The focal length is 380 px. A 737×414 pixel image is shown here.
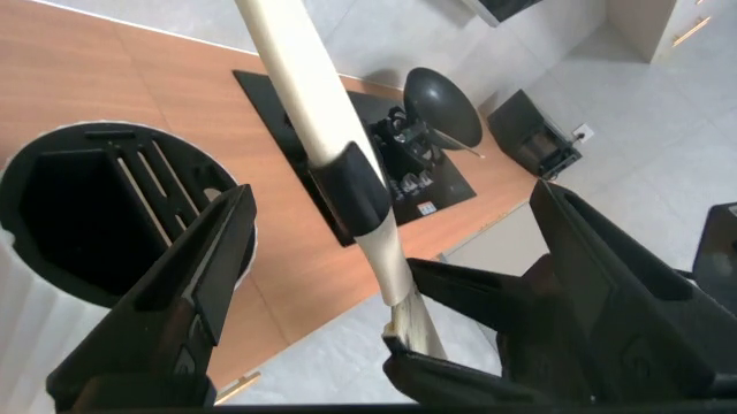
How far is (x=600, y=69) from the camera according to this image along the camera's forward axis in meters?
1.81

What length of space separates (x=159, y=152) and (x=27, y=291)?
115mm

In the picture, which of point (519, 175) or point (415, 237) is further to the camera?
point (519, 175)

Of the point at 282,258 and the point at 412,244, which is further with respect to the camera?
the point at 412,244

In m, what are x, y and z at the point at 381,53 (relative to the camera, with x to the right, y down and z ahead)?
(0.045, -0.462, 1.102)

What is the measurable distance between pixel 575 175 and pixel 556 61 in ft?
1.96

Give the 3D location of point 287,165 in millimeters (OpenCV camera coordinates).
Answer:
(-144, -82, 684)

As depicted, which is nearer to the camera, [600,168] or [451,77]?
[451,77]

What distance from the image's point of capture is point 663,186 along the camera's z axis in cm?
168.4

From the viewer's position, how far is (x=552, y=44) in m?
1.70

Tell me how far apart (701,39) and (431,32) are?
1.33 m

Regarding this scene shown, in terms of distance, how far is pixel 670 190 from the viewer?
5.487 ft

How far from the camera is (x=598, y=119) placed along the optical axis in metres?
1.82

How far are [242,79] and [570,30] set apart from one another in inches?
62.67

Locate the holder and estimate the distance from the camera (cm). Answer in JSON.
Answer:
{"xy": [46, 196], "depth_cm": 19.6}

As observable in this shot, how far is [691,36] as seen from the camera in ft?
5.28

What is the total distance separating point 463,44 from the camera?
1310 mm

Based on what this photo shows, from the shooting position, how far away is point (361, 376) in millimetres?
1553
